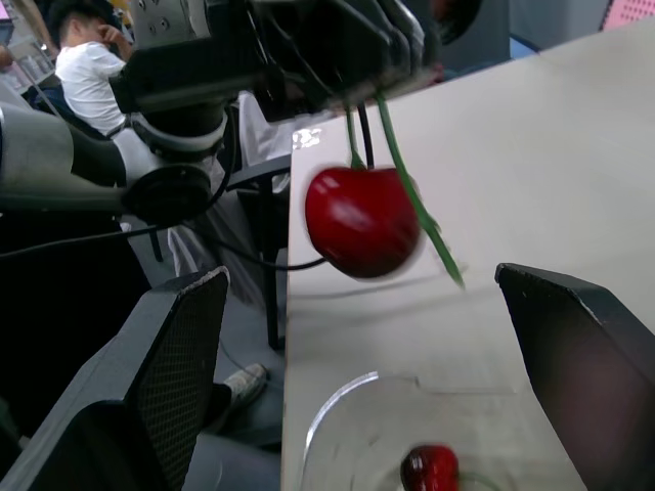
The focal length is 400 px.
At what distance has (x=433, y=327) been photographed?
0.30 m

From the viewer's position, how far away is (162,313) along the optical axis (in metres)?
0.07

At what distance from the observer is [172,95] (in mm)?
130

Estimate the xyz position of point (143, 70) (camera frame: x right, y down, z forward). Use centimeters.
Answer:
(-5.8, -5.5, 12.5)

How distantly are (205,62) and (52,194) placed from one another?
0.20m

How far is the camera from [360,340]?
1.027 feet

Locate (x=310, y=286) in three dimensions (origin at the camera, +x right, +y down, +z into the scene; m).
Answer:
(-0.016, 0.038, 0.375)

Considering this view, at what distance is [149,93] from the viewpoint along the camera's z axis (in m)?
0.13

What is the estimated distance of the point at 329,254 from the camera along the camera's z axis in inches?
4.07

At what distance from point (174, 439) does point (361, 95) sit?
0.233 feet

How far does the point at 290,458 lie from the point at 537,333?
0.739 feet

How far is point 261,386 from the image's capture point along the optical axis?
1.16 meters

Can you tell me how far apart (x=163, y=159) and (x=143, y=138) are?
0.061 feet

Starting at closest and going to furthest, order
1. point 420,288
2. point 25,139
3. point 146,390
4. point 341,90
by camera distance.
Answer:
point 146,390
point 341,90
point 25,139
point 420,288

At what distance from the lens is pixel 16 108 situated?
253 mm

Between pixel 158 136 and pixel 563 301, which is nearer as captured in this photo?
pixel 563 301

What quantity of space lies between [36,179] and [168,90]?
187mm

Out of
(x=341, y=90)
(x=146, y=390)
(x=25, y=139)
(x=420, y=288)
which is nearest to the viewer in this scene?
(x=146, y=390)

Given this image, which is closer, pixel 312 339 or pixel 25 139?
pixel 25 139

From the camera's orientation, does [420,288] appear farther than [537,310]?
Yes

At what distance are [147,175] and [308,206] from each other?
9.13 inches

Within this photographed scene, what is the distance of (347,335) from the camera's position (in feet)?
1.05

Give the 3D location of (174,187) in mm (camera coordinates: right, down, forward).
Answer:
(-117, -45, 306)
